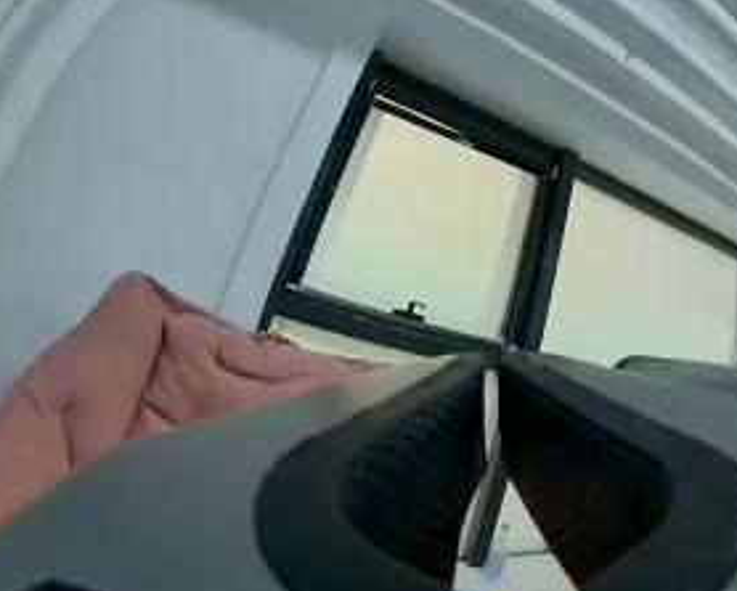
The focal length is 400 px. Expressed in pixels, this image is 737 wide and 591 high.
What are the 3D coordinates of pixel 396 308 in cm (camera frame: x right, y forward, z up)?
(9.1, 139.1, -4.5)

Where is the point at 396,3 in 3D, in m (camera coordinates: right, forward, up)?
(0.041, 0.987, 0.856)

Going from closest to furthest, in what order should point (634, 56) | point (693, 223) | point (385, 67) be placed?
point (634, 56), point (385, 67), point (693, 223)

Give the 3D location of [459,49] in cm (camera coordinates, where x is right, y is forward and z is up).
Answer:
(25.7, 104.7, 75.0)

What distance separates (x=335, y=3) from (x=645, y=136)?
1.268 metres

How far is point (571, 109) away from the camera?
1.138 m

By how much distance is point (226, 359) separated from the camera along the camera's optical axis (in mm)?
774

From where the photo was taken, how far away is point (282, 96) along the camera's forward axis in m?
0.953

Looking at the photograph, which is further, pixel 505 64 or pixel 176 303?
pixel 505 64

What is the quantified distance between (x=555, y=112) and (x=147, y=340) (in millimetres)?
1335

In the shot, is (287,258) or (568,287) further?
(568,287)

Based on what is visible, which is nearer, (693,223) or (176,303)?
(176,303)

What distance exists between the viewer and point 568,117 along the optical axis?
1191 mm

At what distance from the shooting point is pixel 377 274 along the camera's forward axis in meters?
1.368

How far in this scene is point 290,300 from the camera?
1260mm

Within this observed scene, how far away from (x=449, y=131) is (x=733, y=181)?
1470mm

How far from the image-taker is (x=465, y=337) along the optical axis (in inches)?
55.00

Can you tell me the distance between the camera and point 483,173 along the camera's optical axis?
1417mm

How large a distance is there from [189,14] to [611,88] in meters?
1.452

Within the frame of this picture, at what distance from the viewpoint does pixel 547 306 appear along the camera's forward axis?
1.403 meters

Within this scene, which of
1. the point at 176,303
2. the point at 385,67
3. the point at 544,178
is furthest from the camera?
the point at 544,178

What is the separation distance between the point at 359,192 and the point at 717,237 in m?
1.984

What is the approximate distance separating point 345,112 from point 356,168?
0.195 metres
